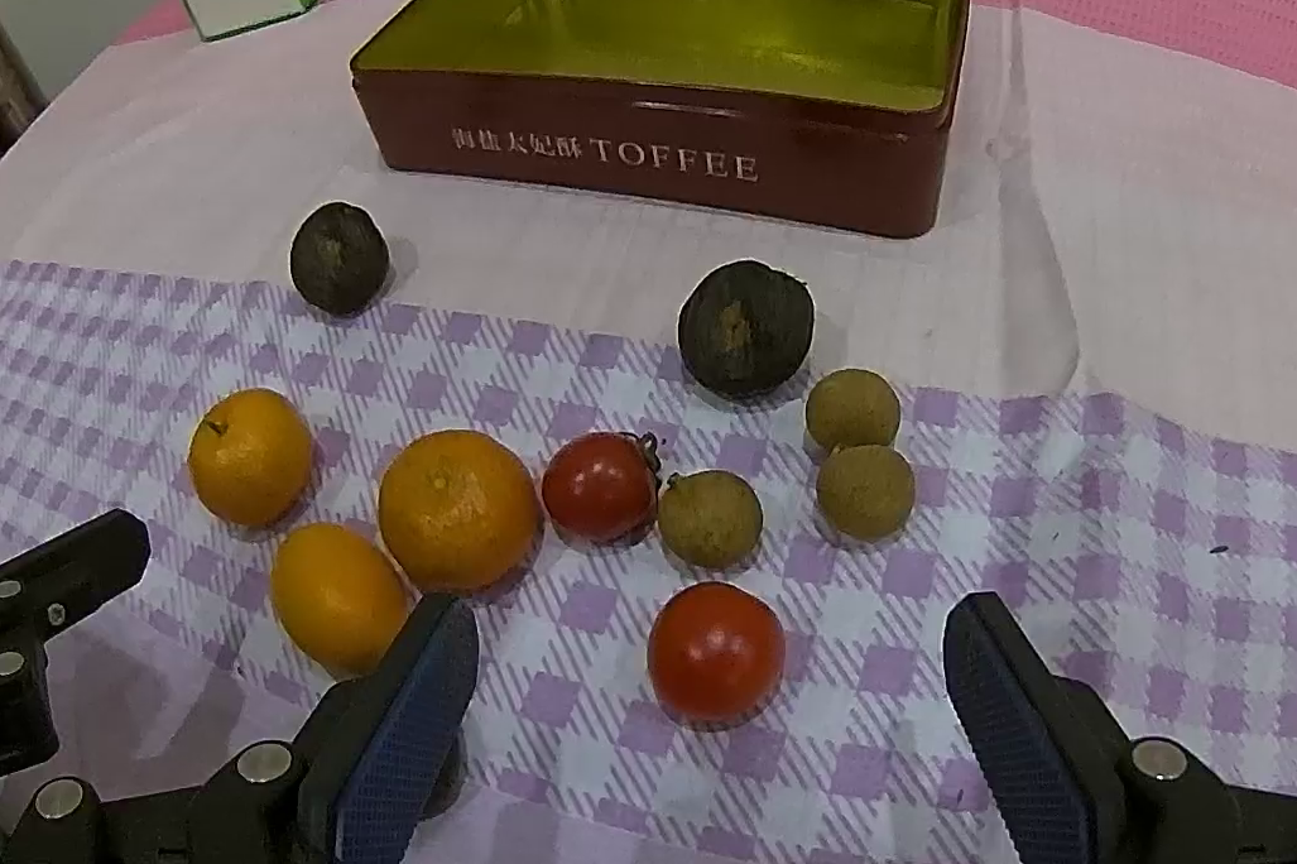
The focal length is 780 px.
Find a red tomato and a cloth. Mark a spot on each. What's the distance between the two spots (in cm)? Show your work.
Red tomato: at (717, 643), depth ≈ 16.5 cm
Cloth: at (1266, 353), depth ≈ 22.2 cm
Offset across the image ≈ 20.6 cm
Depth offset = 22.2 − 16.5 = 5.7 cm
Straight-line distance = √(offset across the image² + depth offset²) = √(20.6² + 5.7²) = 21.4 cm
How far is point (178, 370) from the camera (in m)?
0.256
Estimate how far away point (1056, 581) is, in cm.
18.1
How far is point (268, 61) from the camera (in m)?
0.399
